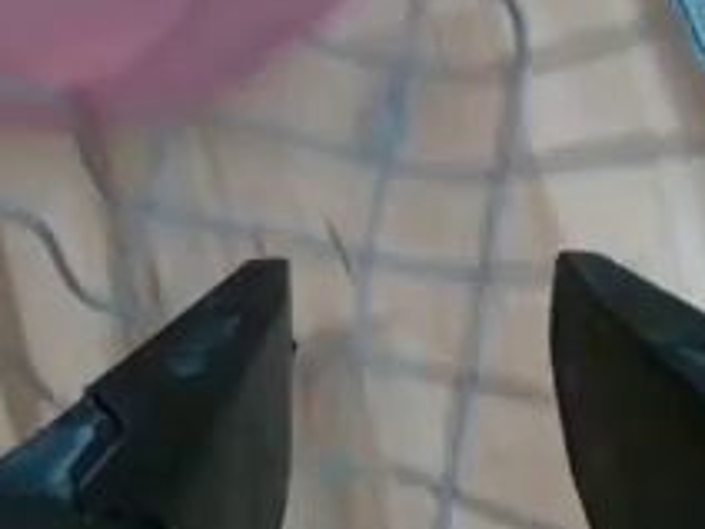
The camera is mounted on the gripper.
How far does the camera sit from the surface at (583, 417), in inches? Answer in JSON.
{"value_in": 3.9}
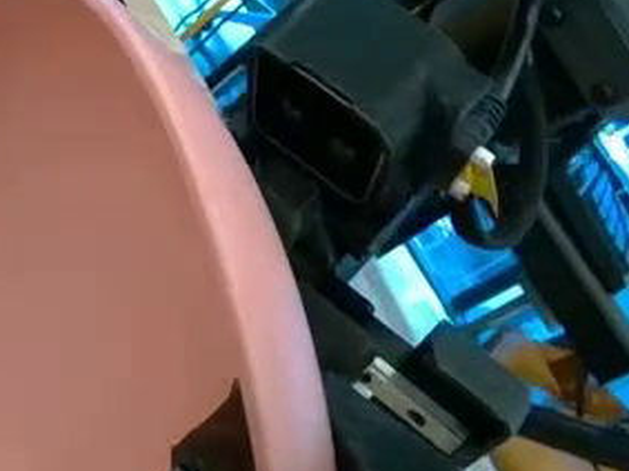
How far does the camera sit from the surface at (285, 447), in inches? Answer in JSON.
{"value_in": 2.8}
